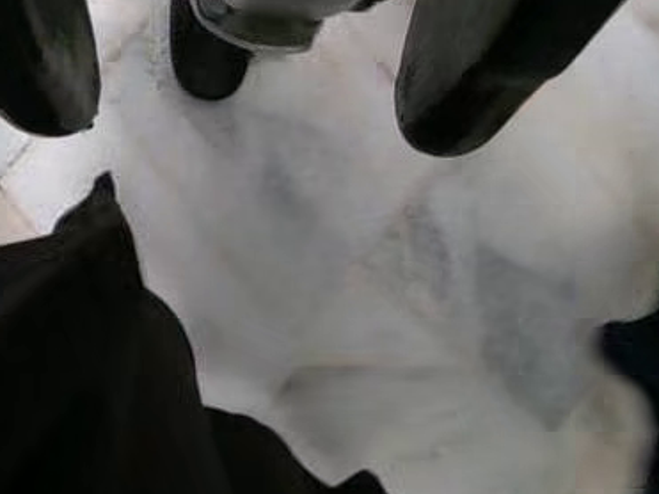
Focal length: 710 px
**Is distance camera to the point at <460, 135> smaller than 20 cm?
1) Yes
2) No**
1)

**I want to know how far the point at <368, 237> is from the camera.
1) 98.6 cm
2) 43.9 cm
3) 65.8 cm
4) 147.7 cm**
3)

**What's the range from the camera to the point at <610, 134>?
1) 71.2 cm
2) 306.9 cm
3) 115.8 cm
4) 188.5 cm**
1)

**Please tell me the depth of the point at <217, 292> as seen from the camera.
1) 62.7 cm
2) 118.8 cm**
1)

**From this vantage point, how far off is the point at <363, 80>?
1) 31.5 cm
2) 64.5 cm**
2)

